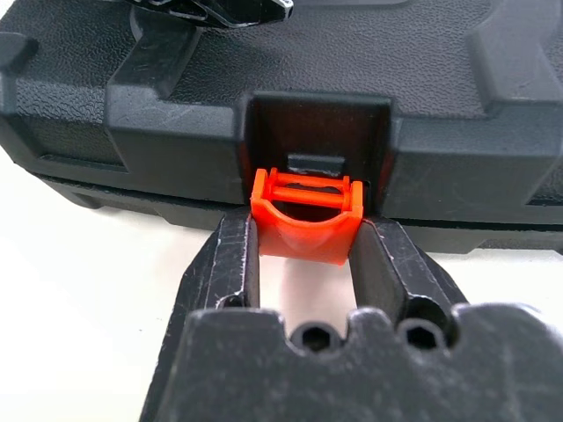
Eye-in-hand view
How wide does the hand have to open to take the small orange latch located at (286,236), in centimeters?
2.7 cm
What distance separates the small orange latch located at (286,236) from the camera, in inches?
3.7 in
